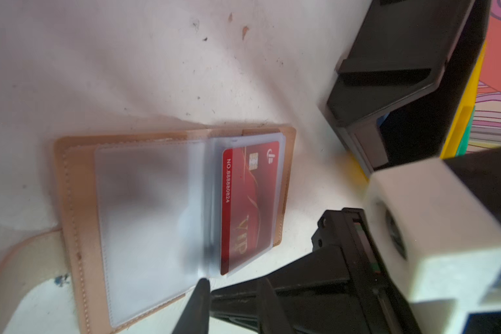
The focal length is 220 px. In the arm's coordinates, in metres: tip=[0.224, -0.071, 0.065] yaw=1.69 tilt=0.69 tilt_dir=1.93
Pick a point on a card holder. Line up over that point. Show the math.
Card holder: at (151, 235)
Where the gripper would land: (172, 231)
Offset right in the image ≈ -0.013 m
Offset up in the image ≈ 0.003 m
Image right, in the arm's axes = (cos(yaw), sin(yaw)) = (cos(1.69), sin(1.69)) = (-0.119, 0.993)
Image up, in the arm's axes = (-sin(yaw), cos(yaw)) = (-0.993, -0.119)
Move = offset right · image right + offset up · image up = -0.013 · (-0.119, 0.993) + 0.003 · (-0.993, -0.119) = (-0.001, -0.013) m
Target = tip + move = (0.224, -0.071) + (-0.001, -0.013) = (0.223, -0.084) m
Length of the move = √((-0.001)² + (-0.013)²) = 0.013 m
Lined up already (within 0.02 m)? 0.013 < 0.02, so yes
